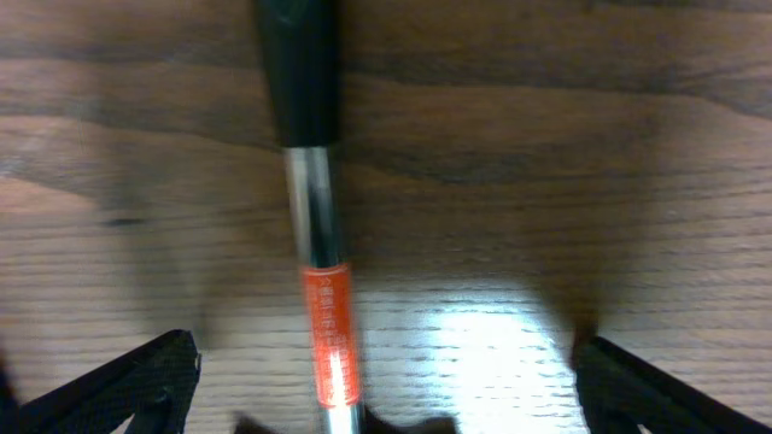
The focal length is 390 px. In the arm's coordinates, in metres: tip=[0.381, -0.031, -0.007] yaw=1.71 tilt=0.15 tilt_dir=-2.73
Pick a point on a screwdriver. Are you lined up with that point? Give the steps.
Screwdriver: pixel (296, 22)
Going straight down, the gripper lands at: (385, 346)
Error right in the picture ≈ -0.015 m
Error up in the picture ≈ 0.072 m
Picture right, in the arm's axes = (cos(yaw), sin(yaw)) = (cos(1.71), sin(1.71)) = (-0.139, 0.990)
Picture up, in the arm's axes = (-sin(yaw), cos(yaw)) = (-0.990, -0.139)
Move = error right · picture right + error up · picture up = -0.015 · (-0.139, 0.990) + 0.072 · (-0.990, -0.139) = (-0.069, -0.025) m
New position = tip + move = (0.381, -0.031) + (-0.069, -0.025) = (0.312, -0.056) m
Distance to move = √((-0.069)² + (-0.025)²) = 0.073 m
Lined up (within 0.02 m)? 0.073 ≥ 0.02, so no
